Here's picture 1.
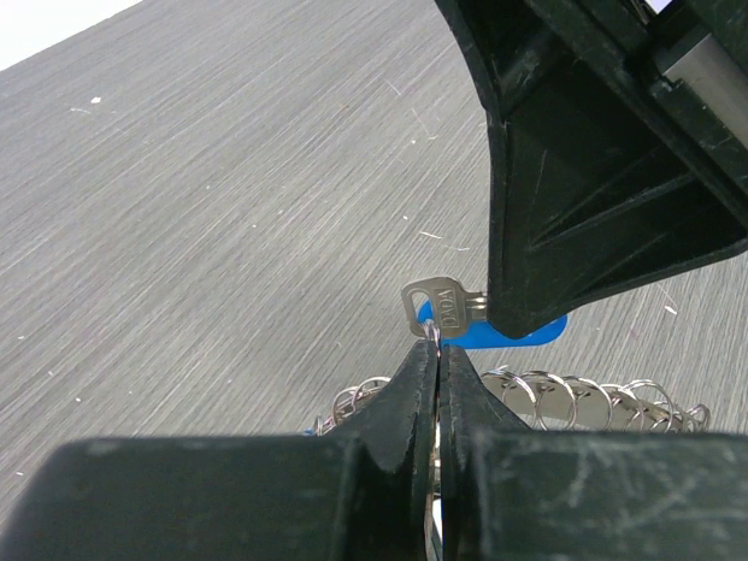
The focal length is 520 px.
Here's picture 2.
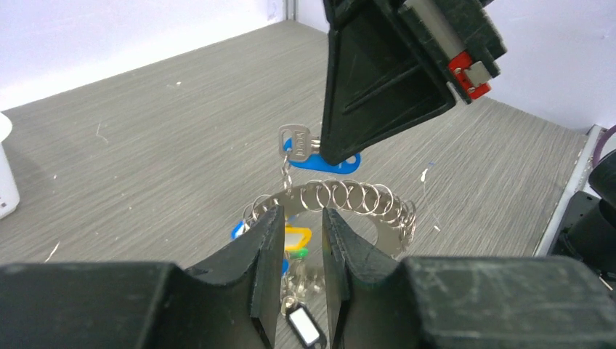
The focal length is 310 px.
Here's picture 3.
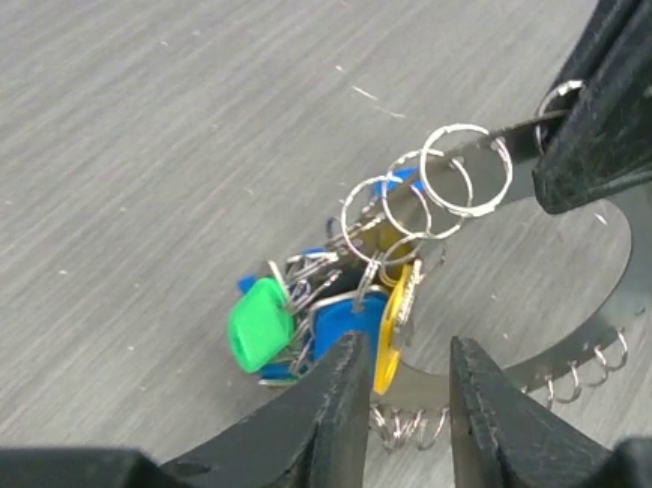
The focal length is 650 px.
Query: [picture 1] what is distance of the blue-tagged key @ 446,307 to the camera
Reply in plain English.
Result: The camera is 16.9 centimeters from the blue-tagged key @ 446,307.
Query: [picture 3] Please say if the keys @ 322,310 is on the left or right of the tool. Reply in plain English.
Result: I'm going with left.
